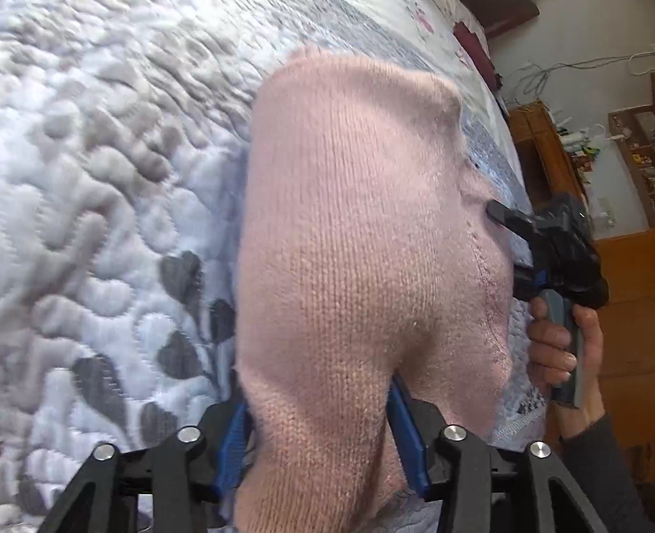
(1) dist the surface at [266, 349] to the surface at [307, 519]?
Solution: about 73 millimeters
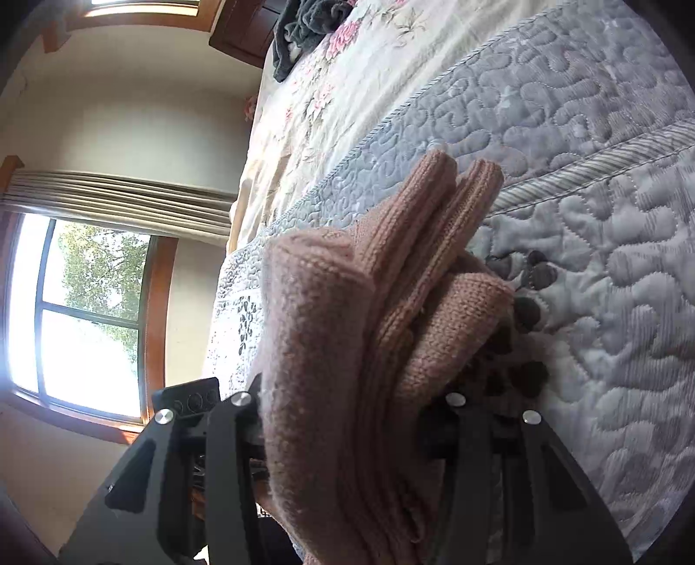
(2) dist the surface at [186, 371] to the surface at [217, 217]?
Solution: about 1000 millimeters
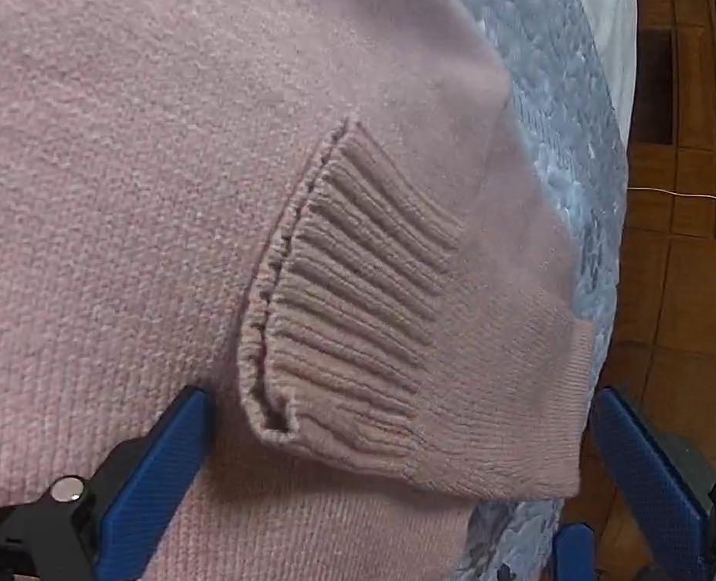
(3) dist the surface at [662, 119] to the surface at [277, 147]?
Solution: about 1759 millimeters
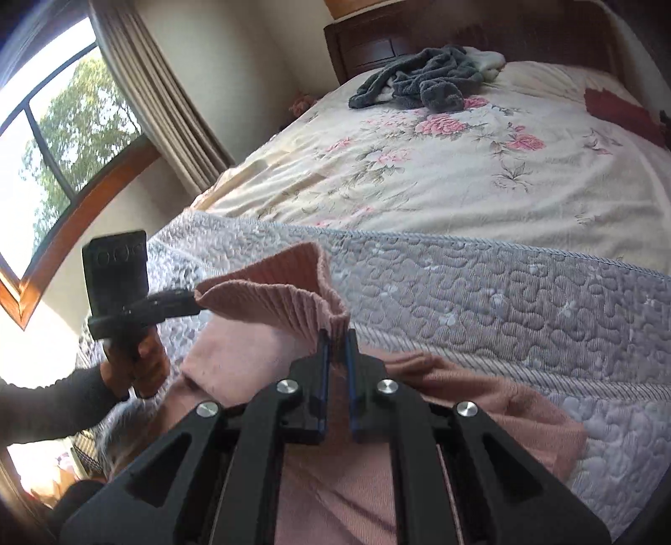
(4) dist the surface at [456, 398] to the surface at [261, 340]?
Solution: about 262 millimeters
